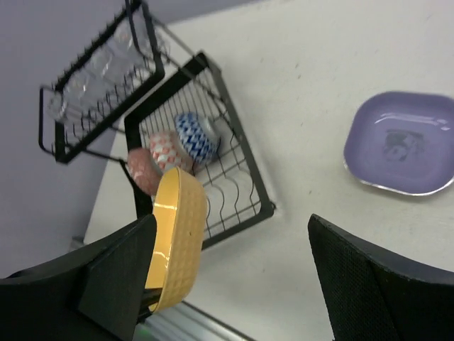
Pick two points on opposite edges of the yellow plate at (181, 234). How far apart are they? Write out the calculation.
Actual size: about 12.0 cm
Opposite edges: (167, 307), (185, 172)
Apparent size = sqrt((185 - 167)^2 + (307 - 172)^2) = 136 px
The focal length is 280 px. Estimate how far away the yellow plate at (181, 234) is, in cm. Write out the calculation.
Distance = focal length * actual size / apparent size = 280 * 12.0 / 136 = 24.7 cm
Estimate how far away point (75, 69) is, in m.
0.510
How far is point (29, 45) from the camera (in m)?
0.666
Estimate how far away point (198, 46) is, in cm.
70.4
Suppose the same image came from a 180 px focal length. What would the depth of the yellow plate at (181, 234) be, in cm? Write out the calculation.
Distance = focal length * actual size / apparent size = 180 * 12.0 / 136 = 15.9 cm
